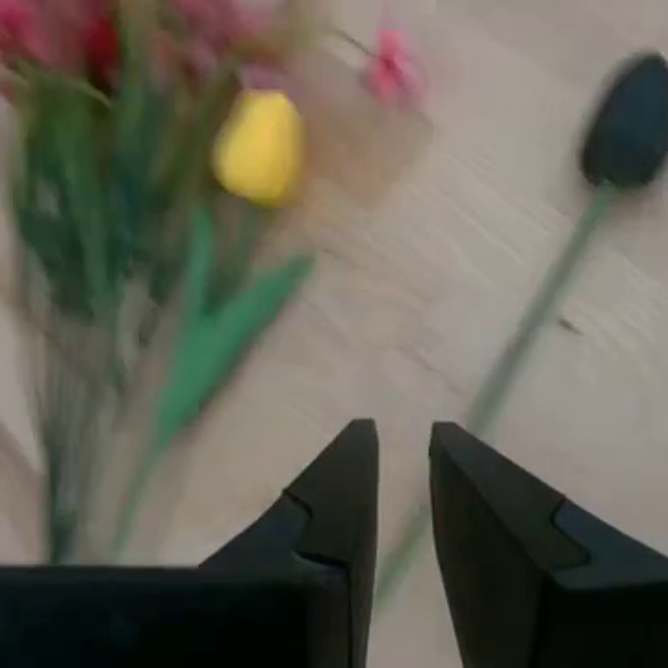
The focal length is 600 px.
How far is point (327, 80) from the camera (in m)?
0.278
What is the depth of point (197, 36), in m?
0.295
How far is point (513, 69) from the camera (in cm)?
25.5
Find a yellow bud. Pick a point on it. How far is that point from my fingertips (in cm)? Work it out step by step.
Where the fingertips would meet: at (406, 440), depth ≈ 10.9 cm
Yellow bud: at (258, 145), depth ≈ 24.1 cm
Forward = object depth − fingertip depth = 24.1 − 10.9 = 13.2 cm
Right of the fingertips ≈ -4.7 cm
Down from the fingertips ≈ -9.6 cm
Distance = √(forward² + right² + down²) = √(13.2² + (-4.7)² + (-9.6)²) = 17.0 cm
